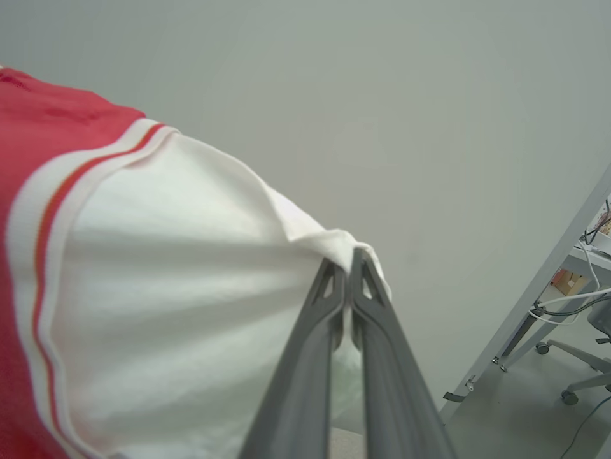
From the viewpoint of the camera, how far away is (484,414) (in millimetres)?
1146

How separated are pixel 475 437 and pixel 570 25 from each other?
123.6cm

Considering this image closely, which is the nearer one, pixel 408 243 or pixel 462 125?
pixel 462 125

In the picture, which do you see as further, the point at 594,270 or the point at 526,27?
the point at 594,270

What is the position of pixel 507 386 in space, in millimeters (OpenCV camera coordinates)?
(913, 714, 1324)

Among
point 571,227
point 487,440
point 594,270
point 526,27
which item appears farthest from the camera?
point 487,440

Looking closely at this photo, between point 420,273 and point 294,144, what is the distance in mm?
293

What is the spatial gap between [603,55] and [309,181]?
429 mm

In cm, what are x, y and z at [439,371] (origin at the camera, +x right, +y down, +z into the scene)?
(25.4, 27.2, 57.4)

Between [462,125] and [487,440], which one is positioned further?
[487,440]

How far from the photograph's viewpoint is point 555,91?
379mm

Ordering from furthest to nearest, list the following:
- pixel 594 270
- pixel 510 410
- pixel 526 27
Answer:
pixel 510 410
pixel 594 270
pixel 526 27

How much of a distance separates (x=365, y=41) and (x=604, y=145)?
14.22 inches

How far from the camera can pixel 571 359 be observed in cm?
168.1

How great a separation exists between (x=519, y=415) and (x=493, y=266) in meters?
1.14

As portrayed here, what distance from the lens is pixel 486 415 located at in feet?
3.74

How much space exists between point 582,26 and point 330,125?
348 mm

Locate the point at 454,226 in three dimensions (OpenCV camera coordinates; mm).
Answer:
(232, -4, 471)

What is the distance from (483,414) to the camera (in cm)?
114.4

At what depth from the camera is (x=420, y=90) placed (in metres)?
0.42

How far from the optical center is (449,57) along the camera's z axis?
1.299 feet

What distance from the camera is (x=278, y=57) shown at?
44.2 centimetres

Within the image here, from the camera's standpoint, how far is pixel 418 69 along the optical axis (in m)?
0.41
